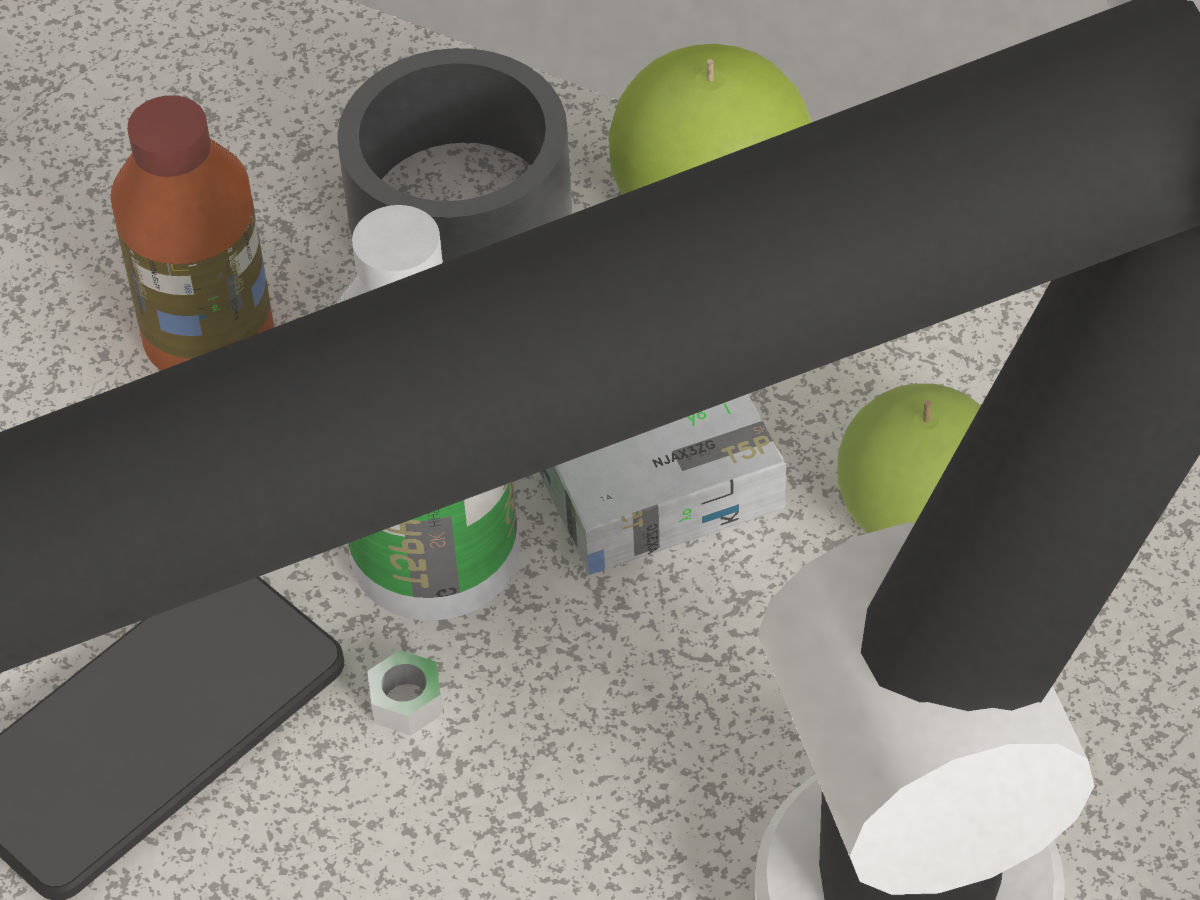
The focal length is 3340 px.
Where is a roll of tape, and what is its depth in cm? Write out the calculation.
Pixel: (451, 114)
Opposite edges: (341, 169), (567, 138)
Span in pixels = sqrt((567 - 341)^2 + (169 - 138)^2) = 228 px
True span: about 9.2 cm
Distance from the camera = focal length * true span / span in pixels = 3340 * 9.2 / 228 = 134.8 cm
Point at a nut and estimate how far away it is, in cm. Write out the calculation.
Pixel: (399, 675)
Opposite edges: (399, 650), (410, 734)
Span in pixels = sqrt((410 - 399)^2 + (734 - 650)^2) = 85 px
True span: about 3.2 cm
Distance from the camera = focal length * true span / span in pixels = 3340 * 3.2 / 85 = 125.7 cm
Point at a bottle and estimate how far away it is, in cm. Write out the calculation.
Pixel: (188, 235)
Opposite edges: (120, 242), (254, 212)
Span in pixels = sqrt((254 - 120)^2 + (242 - 212)^2) = 137 px
True span: about 5.3 cm
Distance from the camera = focal length * true span / span in pixels = 3340 * 5.3 / 137 = 129.2 cm
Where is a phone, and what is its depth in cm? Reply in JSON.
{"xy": [151, 729], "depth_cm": 123.3}
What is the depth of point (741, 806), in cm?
121.4
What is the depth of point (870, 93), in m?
2.275
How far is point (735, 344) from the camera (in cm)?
86.9
